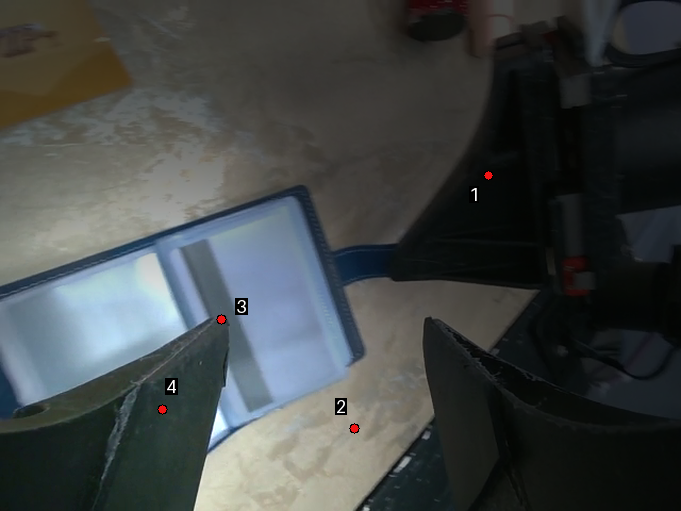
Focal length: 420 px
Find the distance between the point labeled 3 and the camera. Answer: 14.3 cm, roughly.
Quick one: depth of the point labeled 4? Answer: Roughly 9.4 cm from the viewpoint.
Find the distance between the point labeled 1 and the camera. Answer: Estimated at 17.1 cm.
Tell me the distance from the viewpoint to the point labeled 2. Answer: Looks like 24.9 cm.
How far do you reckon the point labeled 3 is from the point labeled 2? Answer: Somewhere around 14.2 cm.
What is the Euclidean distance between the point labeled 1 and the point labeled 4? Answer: ~14.4 cm
